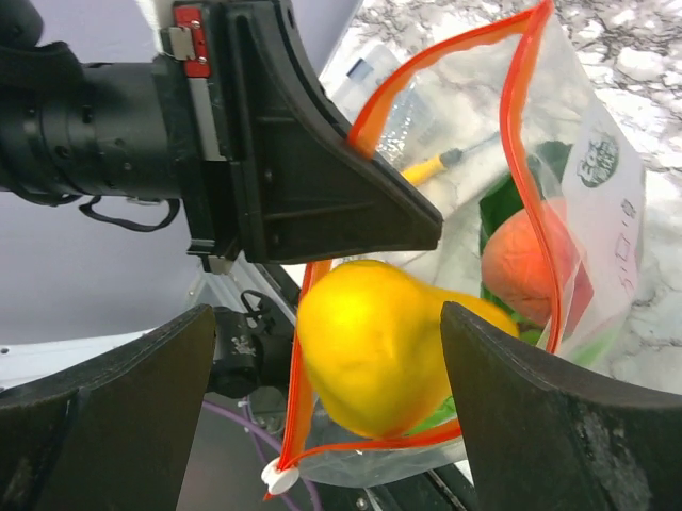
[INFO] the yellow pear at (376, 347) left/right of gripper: right
